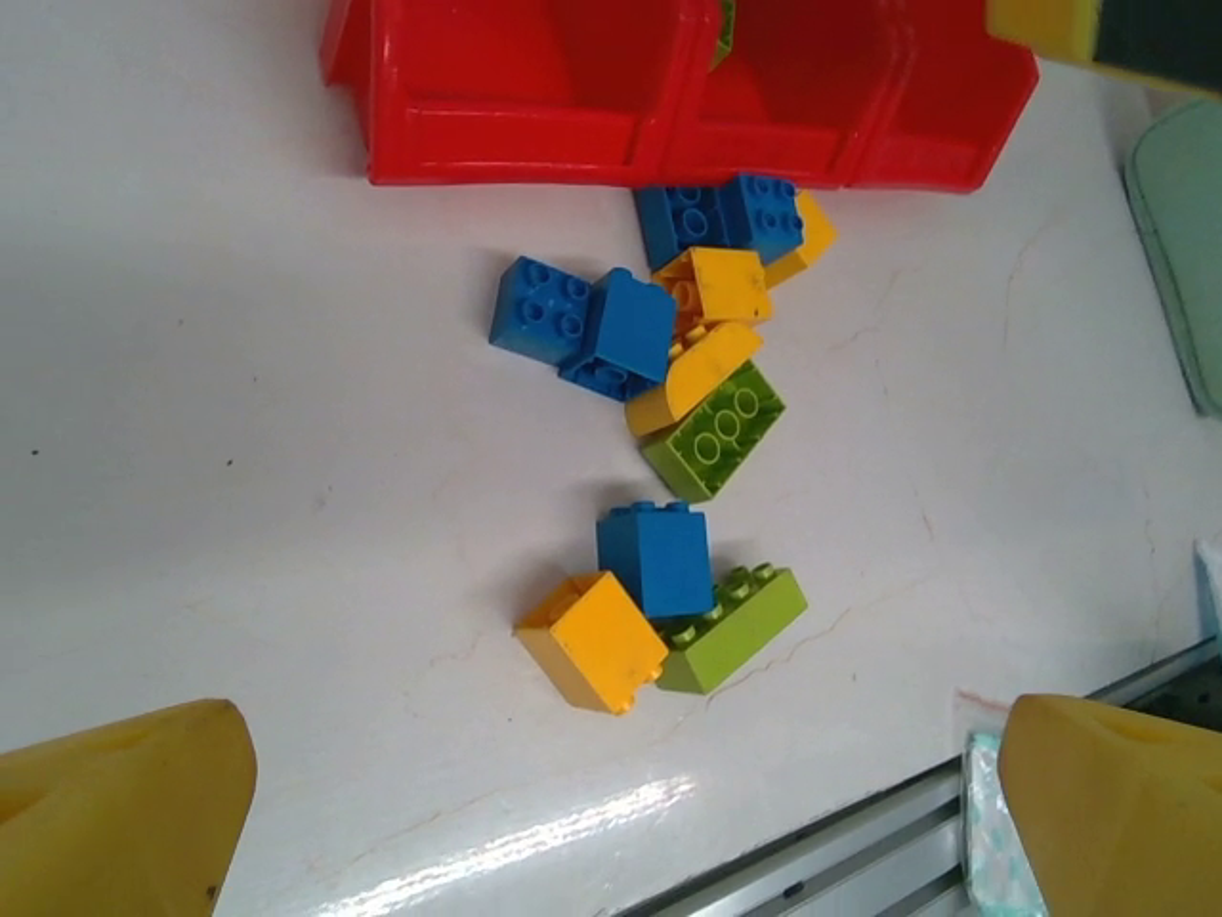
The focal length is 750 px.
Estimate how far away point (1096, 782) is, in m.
0.076
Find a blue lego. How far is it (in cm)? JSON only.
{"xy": [655, 545], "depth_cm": 27.8}
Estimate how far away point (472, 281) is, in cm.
29.4
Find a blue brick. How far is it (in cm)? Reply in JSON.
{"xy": [621, 362], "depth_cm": 28.5}
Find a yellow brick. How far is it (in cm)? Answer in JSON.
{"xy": [711, 358], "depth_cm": 30.7}
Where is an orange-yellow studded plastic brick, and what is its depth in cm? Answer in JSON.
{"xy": [587, 635], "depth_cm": 25.7}
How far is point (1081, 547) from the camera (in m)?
0.477
